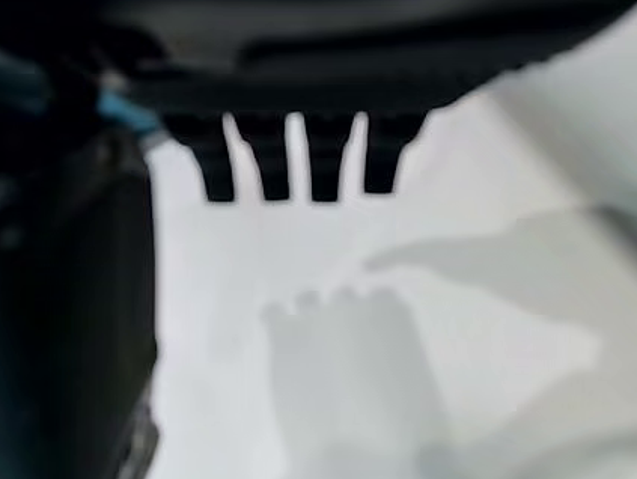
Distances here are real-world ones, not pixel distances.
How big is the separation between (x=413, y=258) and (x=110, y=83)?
21.1cm

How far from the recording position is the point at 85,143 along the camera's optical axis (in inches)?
2.88

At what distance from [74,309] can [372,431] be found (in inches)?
7.30

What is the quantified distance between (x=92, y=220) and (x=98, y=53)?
0.030 metres

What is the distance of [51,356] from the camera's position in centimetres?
8.1

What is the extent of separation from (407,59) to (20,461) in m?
0.102

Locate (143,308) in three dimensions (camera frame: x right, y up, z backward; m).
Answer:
(-0.036, -0.014, -0.095)

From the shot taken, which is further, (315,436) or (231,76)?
(315,436)

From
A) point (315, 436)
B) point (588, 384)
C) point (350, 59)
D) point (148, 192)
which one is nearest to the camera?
point (350, 59)

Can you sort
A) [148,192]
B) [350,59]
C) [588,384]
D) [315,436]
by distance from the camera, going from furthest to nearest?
1. [315,436]
2. [588,384]
3. [148,192]
4. [350,59]

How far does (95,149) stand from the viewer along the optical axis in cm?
7.5

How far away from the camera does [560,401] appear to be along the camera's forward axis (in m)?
0.199

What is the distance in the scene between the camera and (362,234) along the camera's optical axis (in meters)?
0.279

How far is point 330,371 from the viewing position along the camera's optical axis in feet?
0.836

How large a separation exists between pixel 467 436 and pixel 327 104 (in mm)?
189

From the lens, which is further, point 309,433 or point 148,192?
point 309,433

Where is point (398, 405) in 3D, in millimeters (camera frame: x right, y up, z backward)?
(40, -82, -231)

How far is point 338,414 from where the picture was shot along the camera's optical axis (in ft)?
0.798

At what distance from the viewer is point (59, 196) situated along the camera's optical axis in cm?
7.1

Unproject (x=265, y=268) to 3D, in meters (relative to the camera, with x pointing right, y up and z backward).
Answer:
(-0.035, -0.019, -0.306)

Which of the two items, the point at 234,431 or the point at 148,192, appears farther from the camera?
the point at 234,431

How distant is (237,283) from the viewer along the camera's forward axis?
1.025 feet
